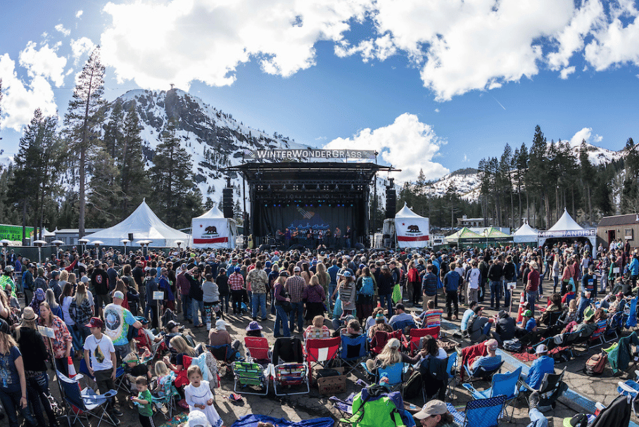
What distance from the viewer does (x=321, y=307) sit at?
26.3 feet

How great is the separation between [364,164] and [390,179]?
5.98ft

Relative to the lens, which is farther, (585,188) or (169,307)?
(585,188)

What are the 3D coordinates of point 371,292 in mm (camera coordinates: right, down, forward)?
(1081, 1639, 8217)

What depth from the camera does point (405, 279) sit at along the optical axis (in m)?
12.1

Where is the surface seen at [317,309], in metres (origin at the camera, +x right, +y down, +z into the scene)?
(-0.05, 1.93, 7.99)

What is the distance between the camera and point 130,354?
5.27 metres

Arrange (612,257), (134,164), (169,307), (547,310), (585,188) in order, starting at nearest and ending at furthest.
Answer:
(547,310) < (169,307) < (612,257) < (134,164) < (585,188)

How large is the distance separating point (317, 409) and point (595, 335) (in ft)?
17.0

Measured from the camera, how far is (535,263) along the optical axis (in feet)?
31.0

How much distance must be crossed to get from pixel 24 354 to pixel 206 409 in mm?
1935

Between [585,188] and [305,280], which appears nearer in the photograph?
[305,280]

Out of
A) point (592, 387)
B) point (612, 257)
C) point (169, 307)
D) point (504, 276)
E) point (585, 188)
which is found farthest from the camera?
point (585, 188)

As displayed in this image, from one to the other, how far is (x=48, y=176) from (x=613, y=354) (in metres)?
39.0

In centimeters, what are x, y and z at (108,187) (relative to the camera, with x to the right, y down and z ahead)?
(-1711, -212, 3212)

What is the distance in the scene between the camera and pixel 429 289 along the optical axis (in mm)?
9505

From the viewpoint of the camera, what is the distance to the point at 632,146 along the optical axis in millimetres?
61076

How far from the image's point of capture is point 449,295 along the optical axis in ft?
31.1

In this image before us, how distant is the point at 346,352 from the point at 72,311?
170 inches

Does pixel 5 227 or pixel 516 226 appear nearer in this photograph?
pixel 5 227

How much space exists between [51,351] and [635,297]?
34.3 feet

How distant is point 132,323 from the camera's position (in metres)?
5.50

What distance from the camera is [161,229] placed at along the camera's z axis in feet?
72.5
